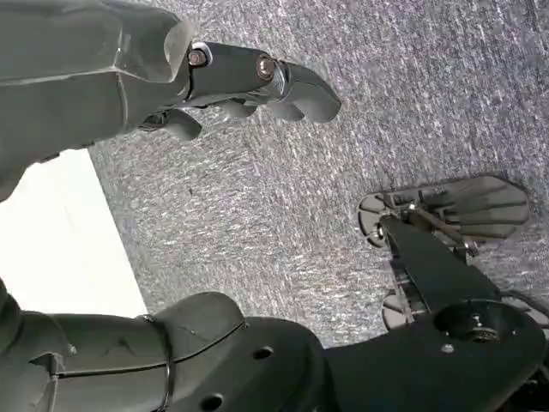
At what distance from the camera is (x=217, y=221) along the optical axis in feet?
2.899

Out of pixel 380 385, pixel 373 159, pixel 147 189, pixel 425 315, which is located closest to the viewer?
pixel 380 385

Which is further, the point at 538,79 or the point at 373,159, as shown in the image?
the point at 373,159

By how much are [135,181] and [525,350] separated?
3.215 feet

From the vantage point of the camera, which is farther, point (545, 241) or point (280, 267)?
point (280, 267)

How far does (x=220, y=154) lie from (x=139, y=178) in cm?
31.4

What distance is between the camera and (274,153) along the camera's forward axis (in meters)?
0.738

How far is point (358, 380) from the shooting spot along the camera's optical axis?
199 millimetres

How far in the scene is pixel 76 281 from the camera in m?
0.997

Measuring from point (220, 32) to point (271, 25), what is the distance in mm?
120

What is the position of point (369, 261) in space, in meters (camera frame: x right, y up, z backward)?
(0.174, -0.103, -0.695)

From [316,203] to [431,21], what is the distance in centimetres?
34.5

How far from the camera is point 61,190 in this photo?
1006 mm

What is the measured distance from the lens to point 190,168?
2.900 ft

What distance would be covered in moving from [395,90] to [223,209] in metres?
0.454

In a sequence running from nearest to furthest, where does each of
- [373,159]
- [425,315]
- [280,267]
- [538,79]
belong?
1. [425,315]
2. [538,79]
3. [373,159]
4. [280,267]

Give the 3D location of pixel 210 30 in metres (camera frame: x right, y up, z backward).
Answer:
(-0.130, 0.355, -0.733)

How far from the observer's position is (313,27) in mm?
618

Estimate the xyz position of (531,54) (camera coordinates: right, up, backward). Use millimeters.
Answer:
(320, 190, -483)

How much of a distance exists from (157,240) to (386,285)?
64.1 cm

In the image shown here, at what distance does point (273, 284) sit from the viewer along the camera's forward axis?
0.844 meters

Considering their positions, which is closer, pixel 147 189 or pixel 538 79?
pixel 538 79

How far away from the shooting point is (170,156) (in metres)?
0.911
